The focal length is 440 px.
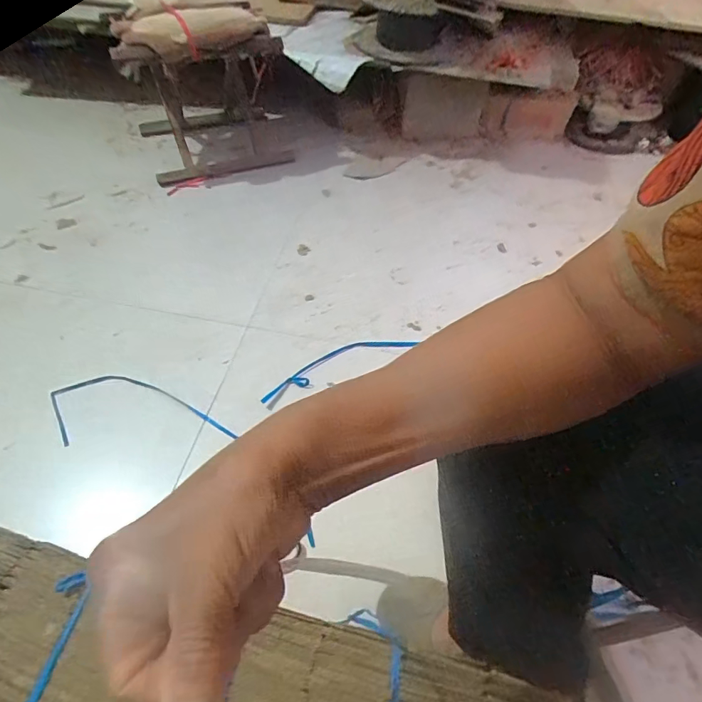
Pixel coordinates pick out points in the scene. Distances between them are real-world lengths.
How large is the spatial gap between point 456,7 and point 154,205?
0.82 m

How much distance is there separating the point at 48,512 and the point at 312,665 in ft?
1.67

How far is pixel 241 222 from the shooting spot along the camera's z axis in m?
1.02

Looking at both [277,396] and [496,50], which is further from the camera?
[496,50]

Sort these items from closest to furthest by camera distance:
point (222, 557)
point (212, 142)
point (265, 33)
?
1. point (222, 557)
2. point (265, 33)
3. point (212, 142)

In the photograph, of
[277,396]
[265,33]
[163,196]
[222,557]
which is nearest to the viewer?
[222,557]

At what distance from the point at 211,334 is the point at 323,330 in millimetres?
205

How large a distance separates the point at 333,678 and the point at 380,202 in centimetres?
97.1

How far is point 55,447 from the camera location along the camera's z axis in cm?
68.5

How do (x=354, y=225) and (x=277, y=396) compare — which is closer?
(x=277, y=396)

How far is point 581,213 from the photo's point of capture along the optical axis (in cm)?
108.5

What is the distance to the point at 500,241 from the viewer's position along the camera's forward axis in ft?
3.37

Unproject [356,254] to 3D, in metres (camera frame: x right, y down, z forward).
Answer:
(0.012, -0.210, 0.968)

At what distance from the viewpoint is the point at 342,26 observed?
3.676ft

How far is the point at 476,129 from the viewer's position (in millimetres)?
1293

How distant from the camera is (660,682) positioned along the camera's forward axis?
526 mm

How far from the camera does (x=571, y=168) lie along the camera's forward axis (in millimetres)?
1240

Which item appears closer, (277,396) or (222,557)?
(222,557)

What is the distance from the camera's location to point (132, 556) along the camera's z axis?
0.17 meters

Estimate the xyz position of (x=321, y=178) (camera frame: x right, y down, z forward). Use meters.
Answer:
(-0.074, -0.434, 1.117)

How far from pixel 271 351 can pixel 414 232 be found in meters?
0.46

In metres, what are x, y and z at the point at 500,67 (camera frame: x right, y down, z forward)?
(0.368, -0.701, 1.096)

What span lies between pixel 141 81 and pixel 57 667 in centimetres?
110.0
